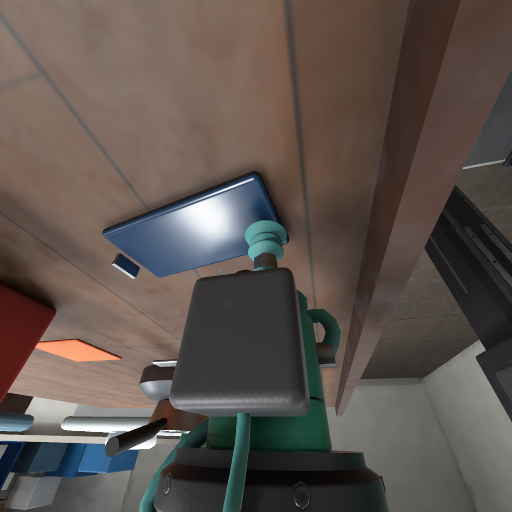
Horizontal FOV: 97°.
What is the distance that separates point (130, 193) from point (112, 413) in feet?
7.238

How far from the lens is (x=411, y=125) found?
8.5 centimetres

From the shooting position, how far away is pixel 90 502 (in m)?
3.850

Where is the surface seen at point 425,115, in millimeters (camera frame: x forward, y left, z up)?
(76, -57, 47)

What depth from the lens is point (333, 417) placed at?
386.4 cm

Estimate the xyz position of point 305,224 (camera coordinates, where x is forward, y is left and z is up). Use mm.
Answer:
(155, -34, 22)

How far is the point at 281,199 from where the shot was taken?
13.9cm

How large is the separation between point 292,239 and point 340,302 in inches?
4.46

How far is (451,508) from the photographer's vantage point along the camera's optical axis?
2984mm

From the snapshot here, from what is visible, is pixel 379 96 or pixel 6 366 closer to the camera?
pixel 379 96

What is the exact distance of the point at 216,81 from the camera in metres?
0.094

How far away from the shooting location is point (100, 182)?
132mm

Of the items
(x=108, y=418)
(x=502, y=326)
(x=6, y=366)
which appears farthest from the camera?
(x=108, y=418)

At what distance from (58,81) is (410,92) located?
0.141 m

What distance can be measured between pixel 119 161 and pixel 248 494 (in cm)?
14.5

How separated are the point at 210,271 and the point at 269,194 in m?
0.097

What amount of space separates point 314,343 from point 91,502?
6282mm

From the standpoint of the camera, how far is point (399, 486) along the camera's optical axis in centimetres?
320.9

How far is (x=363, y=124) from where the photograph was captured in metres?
0.106

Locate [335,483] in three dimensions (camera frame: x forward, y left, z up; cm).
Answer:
(4.8, -1.7, -4.8)

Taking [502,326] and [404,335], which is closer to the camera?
[502,326]

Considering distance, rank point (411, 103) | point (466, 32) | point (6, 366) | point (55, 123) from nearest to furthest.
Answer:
point (466, 32)
point (411, 103)
point (55, 123)
point (6, 366)

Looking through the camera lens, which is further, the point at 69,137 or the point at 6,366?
the point at 6,366
